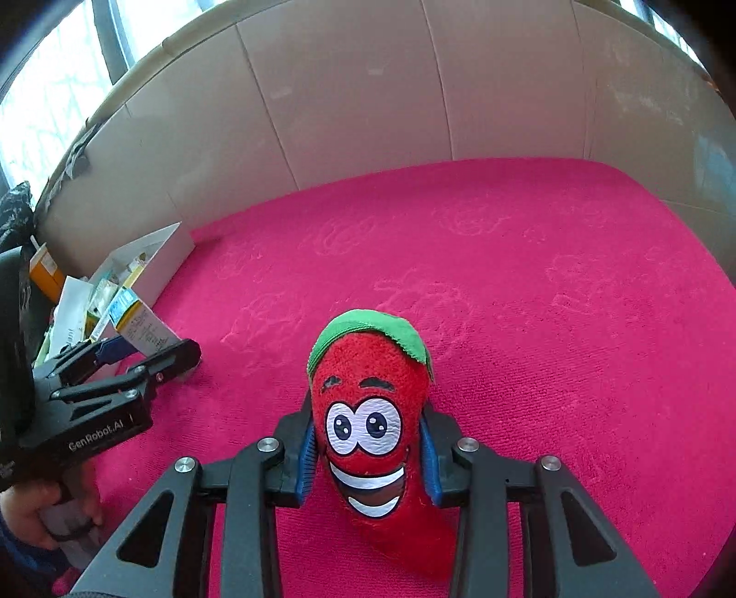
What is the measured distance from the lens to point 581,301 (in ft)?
0.44

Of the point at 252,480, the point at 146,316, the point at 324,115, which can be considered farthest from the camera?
the point at 324,115

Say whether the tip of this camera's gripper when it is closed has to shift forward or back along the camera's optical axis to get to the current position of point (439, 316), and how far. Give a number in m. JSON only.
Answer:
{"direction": "forward", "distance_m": 0.029}

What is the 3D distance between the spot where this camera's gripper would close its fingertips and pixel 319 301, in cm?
8.4

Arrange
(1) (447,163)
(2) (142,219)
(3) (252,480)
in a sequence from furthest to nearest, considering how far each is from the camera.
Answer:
(2) (142,219) → (1) (447,163) → (3) (252,480)

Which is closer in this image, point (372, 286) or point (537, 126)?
point (372, 286)

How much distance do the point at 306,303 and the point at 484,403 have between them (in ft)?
0.43

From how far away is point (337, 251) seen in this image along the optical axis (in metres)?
0.22

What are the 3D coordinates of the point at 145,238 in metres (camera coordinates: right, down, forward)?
(-0.311, -0.115, 0.306)

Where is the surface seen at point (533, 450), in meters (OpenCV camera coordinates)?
(0.075, 0.058, 0.098)

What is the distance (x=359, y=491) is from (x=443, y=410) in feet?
0.19

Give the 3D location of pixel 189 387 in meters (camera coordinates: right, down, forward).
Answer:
(-0.123, 0.049, 0.170)

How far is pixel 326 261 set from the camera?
0.721 feet

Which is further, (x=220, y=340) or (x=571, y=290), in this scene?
(x=220, y=340)

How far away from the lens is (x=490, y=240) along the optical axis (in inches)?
7.43

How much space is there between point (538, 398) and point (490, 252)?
10.9 centimetres

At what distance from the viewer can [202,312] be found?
0.728ft

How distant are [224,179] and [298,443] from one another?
37.4 cm

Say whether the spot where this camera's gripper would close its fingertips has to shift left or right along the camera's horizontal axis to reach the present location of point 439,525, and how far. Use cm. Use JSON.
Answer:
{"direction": "right", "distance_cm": 2.8}

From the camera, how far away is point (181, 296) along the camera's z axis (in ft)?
0.82

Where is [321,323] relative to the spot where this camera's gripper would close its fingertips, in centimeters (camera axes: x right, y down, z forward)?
(-2.7, -3.3, 4.9)

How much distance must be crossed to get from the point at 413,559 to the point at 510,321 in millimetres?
128

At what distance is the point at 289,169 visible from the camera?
0.32 metres

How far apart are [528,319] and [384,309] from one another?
3.41 inches

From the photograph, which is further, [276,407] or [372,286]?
[372,286]

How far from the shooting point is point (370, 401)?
84 mm

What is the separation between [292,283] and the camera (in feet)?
0.70
